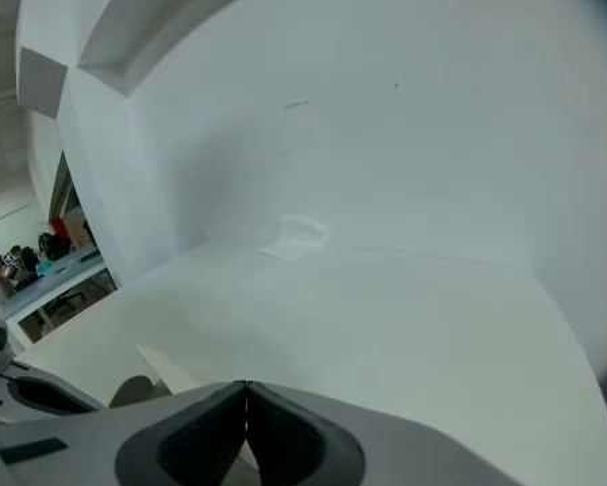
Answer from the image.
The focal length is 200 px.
[request] whether the surface at 156,214 is farther from the viewer than the surface at 425,309
(yes/no)
[reply] Yes
[request] From the camera's viewpoint, is the surface at 102,178 closer in than the surface at 358,203? (yes/no)
[reply] No
[request] Where along the depth axis is the surface at 298,309, counting from the camera in inches?
[reply] 10.3
[request] The surface at 413,248 is how far from the camera in inches?
[reply] 14.9
[request] Between the surface at 107,355 and the surface at 358,203, how far is it in inches?
[reply] 19.1
[request] i need the depth for the surface at 107,355
Use inches.
[reply] 6.7
[request] Length of the straight line joining the surface at 413,248 and the surface at 102,178 in inches?
[reply] 34.0
